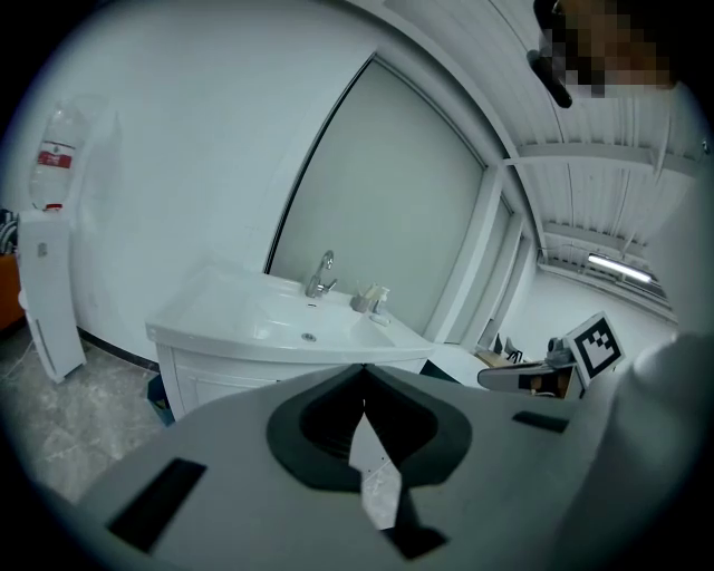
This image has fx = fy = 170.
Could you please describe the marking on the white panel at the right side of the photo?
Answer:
A black-and-white square marker pattern
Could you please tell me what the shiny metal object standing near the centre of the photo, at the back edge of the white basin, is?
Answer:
A faucet
I want the one farther from the camera, the spot at <402, 260> or the spot at <338, 271>.
Answer:
the spot at <402, 260>
For my depth test, please say which of the spot at <514, 329> and the spot at <240, 291> is the farther object.
Answer:
the spot at <514, 329>
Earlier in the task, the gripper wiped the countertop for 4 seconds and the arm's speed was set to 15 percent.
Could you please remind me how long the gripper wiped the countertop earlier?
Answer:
The gripper wiped the countertop for 4 seconds.
For this image, determine the depth of the spot at <277, 257>. [centimeters]
Answer:
approx. 89.7 centimeters
From the viewpoint of this shot, is the cabinet at <234, 374> under 20 centimeters away?
Answer:
nope
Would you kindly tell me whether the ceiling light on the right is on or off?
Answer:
The ceiling light is on.
